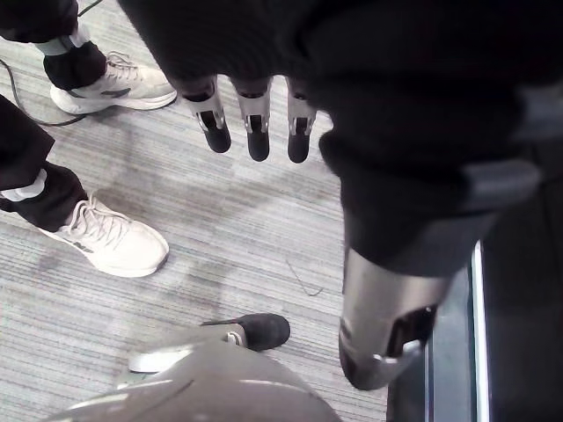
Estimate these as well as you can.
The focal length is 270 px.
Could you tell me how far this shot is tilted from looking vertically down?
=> 26 degrees
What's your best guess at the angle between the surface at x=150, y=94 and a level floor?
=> 45 degrees
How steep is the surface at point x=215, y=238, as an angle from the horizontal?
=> 0 degrees
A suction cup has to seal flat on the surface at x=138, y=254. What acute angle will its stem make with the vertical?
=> 24 degrees
